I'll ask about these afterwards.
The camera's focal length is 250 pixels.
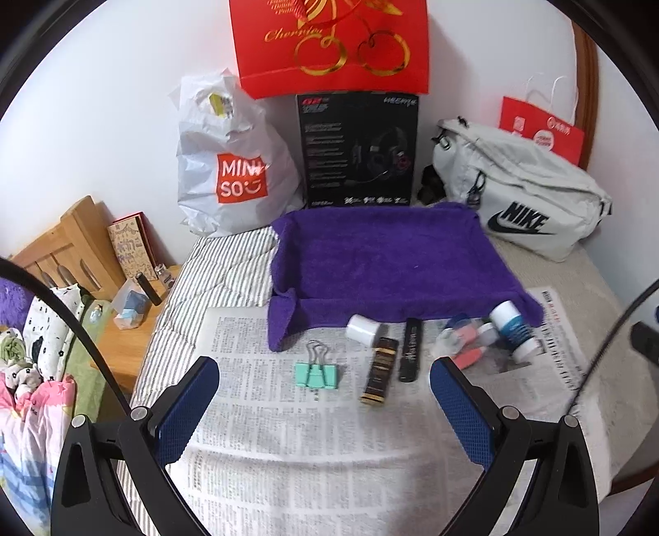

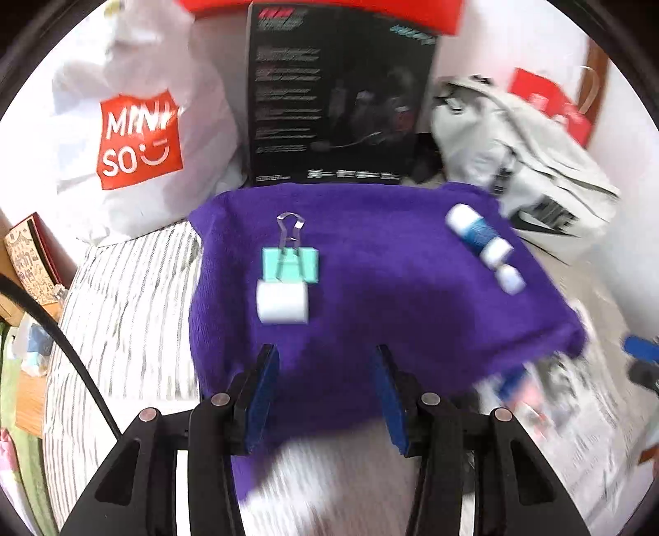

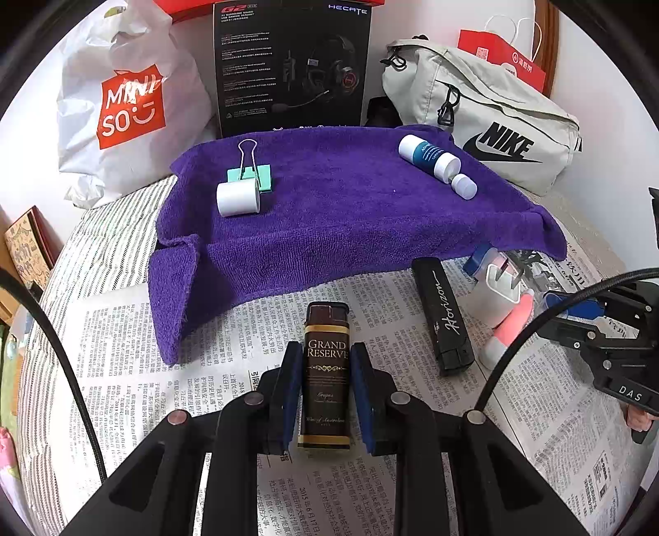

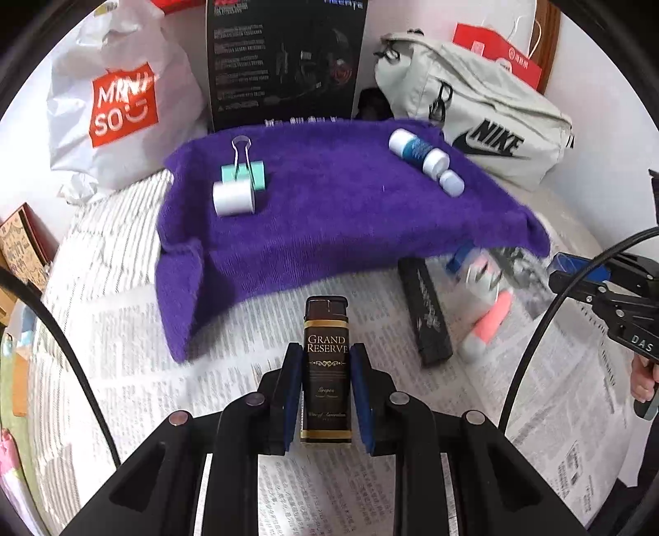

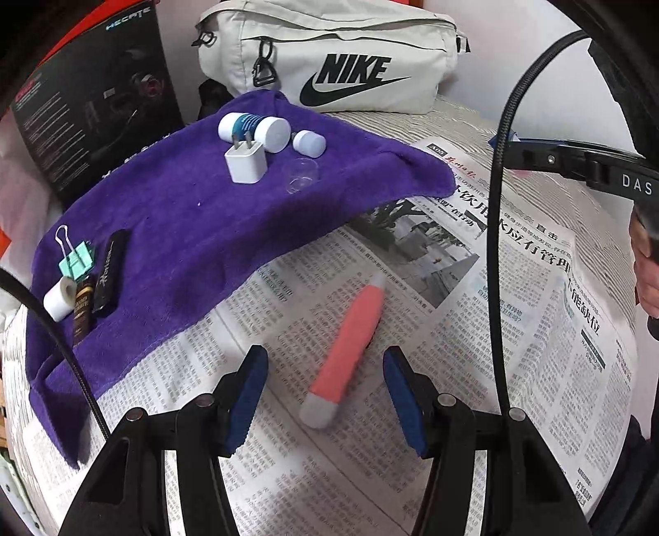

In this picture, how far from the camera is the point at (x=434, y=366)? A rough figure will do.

5 inches.

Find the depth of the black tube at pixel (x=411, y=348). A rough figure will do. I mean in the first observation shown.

10 inches.

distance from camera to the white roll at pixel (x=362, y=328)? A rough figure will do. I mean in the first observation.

11 inches.

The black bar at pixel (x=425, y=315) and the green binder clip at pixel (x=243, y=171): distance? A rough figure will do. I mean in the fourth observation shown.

8 inches.

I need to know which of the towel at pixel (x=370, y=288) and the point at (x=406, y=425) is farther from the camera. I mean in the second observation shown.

The towel at pixel (x=370, y=288).

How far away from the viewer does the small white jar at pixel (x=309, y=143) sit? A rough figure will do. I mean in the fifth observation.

8 inches.

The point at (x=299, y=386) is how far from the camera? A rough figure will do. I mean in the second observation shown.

6 inches.

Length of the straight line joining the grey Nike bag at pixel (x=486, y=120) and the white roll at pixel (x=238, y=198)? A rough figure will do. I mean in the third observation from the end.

14 inches.

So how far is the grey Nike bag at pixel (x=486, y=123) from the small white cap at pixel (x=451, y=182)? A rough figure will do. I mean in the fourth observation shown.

6 inches.

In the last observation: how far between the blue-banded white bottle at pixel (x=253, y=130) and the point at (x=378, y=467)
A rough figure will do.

10 inches.

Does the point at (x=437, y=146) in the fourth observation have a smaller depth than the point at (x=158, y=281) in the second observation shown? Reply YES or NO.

NO.

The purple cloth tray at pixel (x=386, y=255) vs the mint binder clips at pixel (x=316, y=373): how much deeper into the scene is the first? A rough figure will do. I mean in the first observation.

5 inches.

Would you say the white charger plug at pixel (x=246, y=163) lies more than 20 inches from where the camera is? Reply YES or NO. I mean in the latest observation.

NO.

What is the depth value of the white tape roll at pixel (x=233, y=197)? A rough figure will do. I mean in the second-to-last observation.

7 inches.

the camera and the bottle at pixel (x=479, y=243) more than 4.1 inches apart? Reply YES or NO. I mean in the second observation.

YES.

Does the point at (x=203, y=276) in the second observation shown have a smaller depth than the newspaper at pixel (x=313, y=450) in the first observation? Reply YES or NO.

YES.

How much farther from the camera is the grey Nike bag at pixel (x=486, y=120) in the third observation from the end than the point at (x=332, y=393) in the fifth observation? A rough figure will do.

6 inches.

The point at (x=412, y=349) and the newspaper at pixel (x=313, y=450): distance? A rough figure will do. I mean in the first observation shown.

6 inches.

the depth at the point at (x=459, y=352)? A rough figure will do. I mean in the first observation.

10 inches.

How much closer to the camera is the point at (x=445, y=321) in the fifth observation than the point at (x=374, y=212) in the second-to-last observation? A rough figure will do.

3 inches.

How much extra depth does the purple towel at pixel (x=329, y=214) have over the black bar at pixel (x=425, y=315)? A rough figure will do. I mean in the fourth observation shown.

2 inches.

